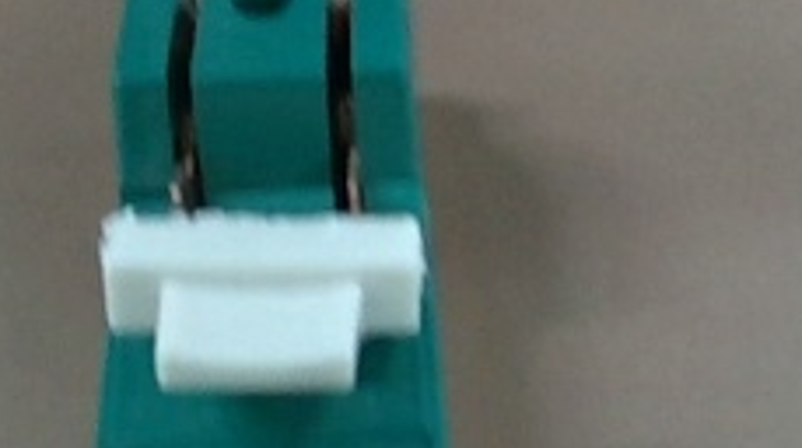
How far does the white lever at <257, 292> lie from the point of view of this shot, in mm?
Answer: 158 mm
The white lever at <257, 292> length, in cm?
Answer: 3.7 cm
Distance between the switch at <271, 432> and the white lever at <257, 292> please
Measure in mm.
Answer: 18 mm
